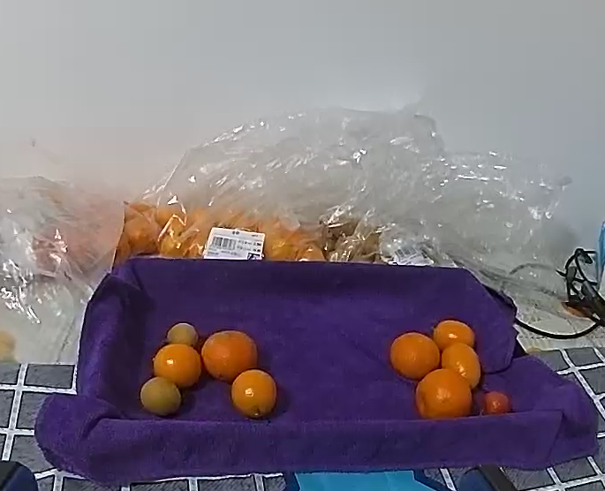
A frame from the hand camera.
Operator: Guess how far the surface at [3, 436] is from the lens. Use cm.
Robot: Maybe 31.0 cm.
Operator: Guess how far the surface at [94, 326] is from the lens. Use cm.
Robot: Maybe 37.8 cm.
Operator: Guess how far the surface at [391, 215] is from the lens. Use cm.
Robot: Maybe 57.3 cm.
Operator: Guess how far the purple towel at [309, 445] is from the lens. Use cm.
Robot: Maybe 31.6 cm.
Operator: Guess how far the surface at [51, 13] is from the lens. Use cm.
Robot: Maybe 51.6 cm.
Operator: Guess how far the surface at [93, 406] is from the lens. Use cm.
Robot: Maybe 29.6 cm.
